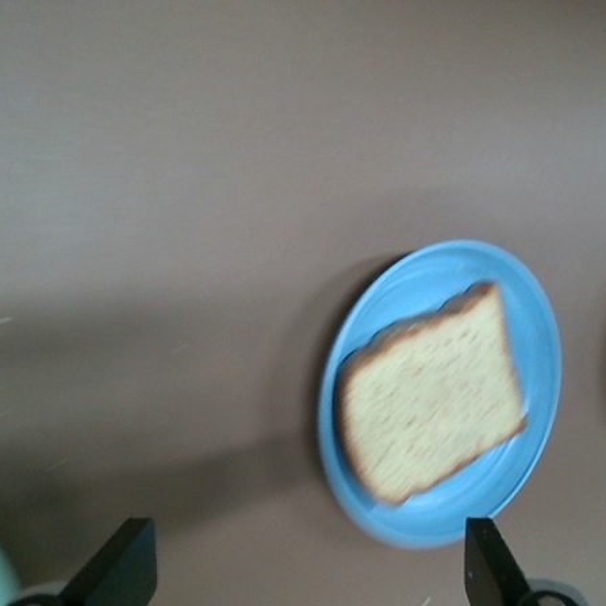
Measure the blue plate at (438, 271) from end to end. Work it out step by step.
Physical size ≈ 20.4 cm
Endpoints: (401, 545), (477, 242)
Size in pixels = √((477 - 401)² + (545 - 242)²) = 312 px
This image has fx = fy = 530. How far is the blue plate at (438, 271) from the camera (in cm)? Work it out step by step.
Distance from the camera = focal length · physical size / size in pixels = 530 · 20.4 / 312 = 34.7 cm
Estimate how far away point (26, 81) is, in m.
0.229
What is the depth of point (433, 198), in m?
0.348
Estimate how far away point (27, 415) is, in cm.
24.2
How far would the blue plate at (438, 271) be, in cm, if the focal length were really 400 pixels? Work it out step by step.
Distance from the camera = focal length · physical size / size in pixels = 400 · 20.4 / 312 = 26.2 cm
